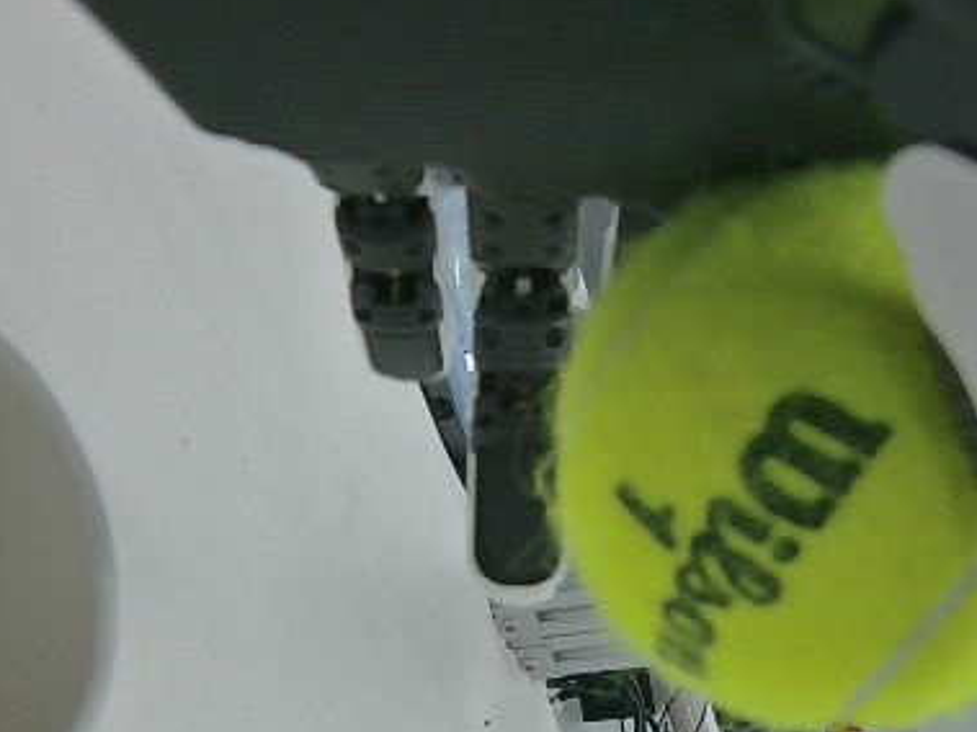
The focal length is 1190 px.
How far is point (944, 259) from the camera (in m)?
0.08
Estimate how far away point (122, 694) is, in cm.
37.1
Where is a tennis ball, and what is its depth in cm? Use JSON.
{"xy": [797, 457], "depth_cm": 10.1}
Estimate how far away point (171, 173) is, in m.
0.44
